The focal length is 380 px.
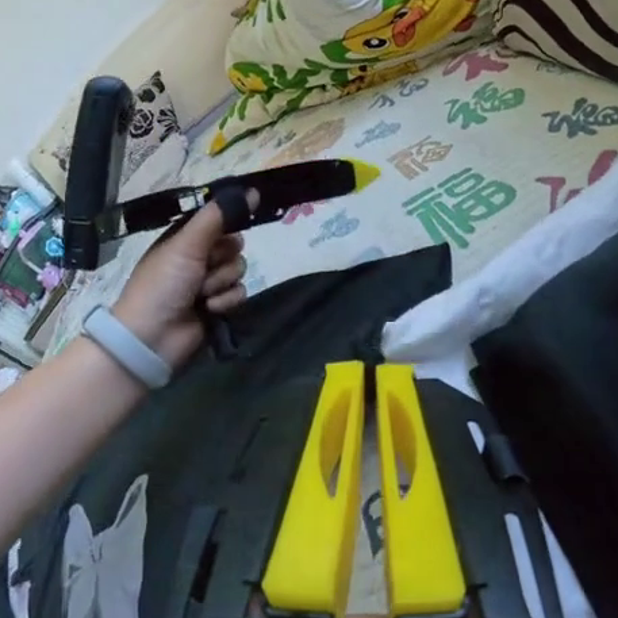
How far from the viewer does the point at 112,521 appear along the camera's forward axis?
0.347 meters

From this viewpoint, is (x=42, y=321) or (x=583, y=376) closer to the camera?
(x=583, y=376)

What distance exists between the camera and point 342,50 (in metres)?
0.582

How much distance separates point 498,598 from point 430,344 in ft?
0.474

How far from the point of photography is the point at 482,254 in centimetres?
27.0

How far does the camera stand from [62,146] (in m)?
1.675

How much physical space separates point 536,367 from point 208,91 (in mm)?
1900

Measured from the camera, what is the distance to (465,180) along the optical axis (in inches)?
13.41

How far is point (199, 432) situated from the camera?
334mm

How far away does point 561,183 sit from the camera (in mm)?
269

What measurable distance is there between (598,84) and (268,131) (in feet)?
2.383

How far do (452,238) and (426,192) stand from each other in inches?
3.34

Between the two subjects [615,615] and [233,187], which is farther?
[233,187]

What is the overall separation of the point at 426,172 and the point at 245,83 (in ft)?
2.598

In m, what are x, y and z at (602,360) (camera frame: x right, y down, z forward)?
(0.111, 0.016, 0.115)

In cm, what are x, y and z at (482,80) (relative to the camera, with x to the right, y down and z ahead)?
(22.9, -33.7, 46.2)

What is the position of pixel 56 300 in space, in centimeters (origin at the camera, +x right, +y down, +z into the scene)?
(-128.1, -8.6, 173.3)

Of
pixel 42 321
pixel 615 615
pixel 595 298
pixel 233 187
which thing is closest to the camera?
pixel 615 615

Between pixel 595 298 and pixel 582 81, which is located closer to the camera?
pixel 595 298

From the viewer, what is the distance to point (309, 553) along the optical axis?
60 millimetres

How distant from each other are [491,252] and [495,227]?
2.9 centimetres

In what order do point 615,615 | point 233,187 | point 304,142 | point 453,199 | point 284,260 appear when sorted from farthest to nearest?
point 304,142
point 284,260
point 453,199
point 233,187
point 615,615

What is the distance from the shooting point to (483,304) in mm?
171
